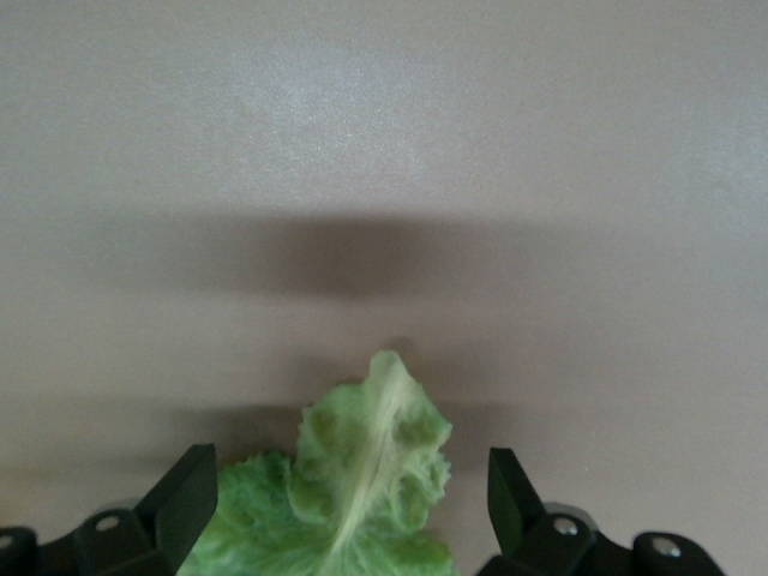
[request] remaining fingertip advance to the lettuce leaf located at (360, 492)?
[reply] 0.013 m
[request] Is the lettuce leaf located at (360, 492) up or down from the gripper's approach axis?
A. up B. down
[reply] B
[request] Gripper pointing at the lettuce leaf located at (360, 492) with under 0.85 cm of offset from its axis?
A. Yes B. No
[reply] B
